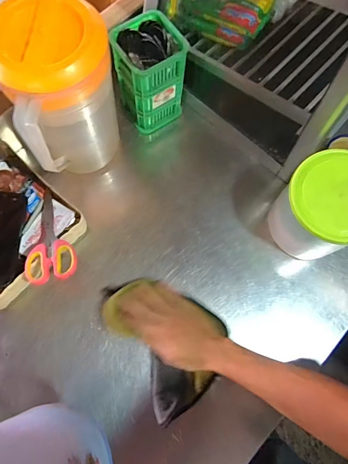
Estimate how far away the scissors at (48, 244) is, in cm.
57.4
